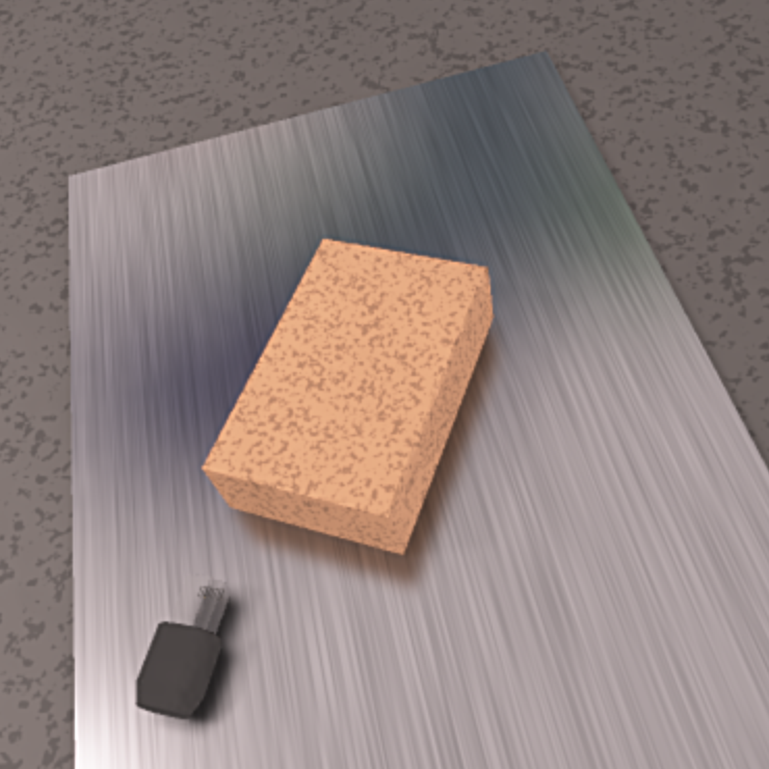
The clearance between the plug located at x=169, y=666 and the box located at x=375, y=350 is 25 mm.
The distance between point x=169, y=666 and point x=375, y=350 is 106 mm.
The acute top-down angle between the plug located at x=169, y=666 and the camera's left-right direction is 76 degrees.
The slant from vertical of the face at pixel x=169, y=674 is 89 degrees.
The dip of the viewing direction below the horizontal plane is 54 degrees.
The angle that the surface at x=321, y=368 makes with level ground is 0 degrees.
